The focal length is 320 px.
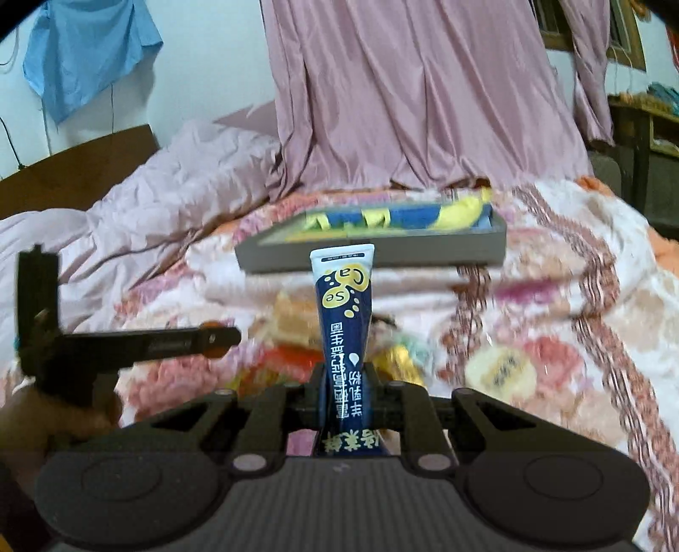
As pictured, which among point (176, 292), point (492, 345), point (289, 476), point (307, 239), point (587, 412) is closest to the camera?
point (289, 476)

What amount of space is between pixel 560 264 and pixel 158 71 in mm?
2095

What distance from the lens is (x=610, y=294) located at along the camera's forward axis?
27.6cm

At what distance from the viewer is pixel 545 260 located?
32.1 cm

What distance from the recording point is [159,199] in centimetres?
74.7

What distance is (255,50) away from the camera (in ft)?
3.72

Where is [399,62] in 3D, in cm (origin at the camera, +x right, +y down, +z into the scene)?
(18.2, -75.2, 80.0)

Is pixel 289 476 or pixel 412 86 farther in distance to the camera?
pixel 412 86

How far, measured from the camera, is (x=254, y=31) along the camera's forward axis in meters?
1.07

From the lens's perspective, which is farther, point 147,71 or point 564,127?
point 147,71

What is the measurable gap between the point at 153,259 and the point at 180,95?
4.288ft

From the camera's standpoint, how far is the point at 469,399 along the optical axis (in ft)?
0.27

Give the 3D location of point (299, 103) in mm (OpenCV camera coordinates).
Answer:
(-163, -715, 1011)

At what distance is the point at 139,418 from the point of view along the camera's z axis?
0.961 feet

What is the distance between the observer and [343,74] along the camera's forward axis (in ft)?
3.05

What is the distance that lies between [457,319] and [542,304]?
0.350 feet

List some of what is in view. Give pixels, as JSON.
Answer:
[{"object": "sachet", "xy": [345, 323]}]

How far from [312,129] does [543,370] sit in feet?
3.59
